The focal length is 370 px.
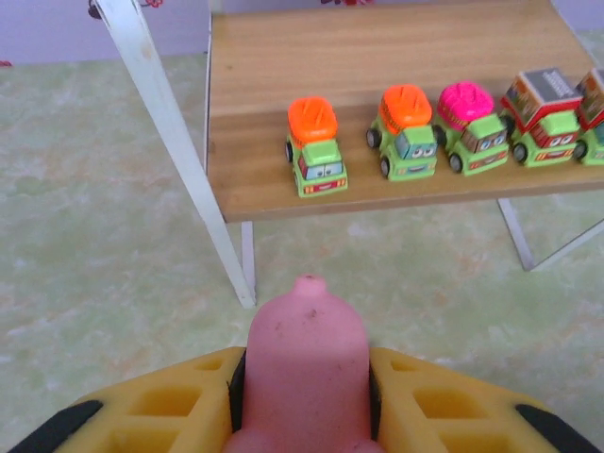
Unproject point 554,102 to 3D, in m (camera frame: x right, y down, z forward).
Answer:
(0.143, -0.070, 0.208)

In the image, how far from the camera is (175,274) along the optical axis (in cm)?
36.8

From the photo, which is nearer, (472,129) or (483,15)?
(472,129)

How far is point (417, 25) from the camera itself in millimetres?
299

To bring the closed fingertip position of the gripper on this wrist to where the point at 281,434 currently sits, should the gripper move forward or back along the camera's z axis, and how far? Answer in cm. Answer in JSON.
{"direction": "back", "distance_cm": 2.5}

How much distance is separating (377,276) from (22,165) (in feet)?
1.400

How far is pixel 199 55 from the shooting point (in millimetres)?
526

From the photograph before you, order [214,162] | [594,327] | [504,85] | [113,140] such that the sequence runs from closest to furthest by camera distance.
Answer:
1. [214,162]
2. [504,85]
3. [594,327]
4. [113,140]

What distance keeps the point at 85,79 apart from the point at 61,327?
0.341 metres

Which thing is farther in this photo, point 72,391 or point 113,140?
point 113,140

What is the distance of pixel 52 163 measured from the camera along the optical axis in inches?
17.02

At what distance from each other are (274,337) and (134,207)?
14.74 inches

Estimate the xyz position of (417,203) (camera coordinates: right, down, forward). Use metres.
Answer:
(0.071, -0.014, 0.228)

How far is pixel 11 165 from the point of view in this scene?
16.98 inches

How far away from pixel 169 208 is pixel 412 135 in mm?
288

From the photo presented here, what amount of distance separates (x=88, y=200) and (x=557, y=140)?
43.2 cm

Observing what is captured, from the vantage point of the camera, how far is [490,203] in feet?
1.341

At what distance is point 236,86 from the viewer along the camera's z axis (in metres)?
0.266

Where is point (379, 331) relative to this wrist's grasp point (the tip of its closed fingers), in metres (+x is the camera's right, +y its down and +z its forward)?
(0.071, 0.067, 0.246)

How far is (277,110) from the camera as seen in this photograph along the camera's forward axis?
0.255 metres

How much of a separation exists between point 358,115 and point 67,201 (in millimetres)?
340

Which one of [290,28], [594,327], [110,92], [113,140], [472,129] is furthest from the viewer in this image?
[110,92]

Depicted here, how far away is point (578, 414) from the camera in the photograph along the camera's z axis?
309 mm

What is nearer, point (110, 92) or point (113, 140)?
point (113, 140)

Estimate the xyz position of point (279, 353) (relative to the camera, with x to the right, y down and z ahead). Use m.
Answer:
(-0.005, 0.026, 0.076)

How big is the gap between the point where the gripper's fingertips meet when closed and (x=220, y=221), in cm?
13.2

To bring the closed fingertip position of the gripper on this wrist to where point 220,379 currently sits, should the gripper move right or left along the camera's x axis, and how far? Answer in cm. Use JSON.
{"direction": "left", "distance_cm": 1.7}
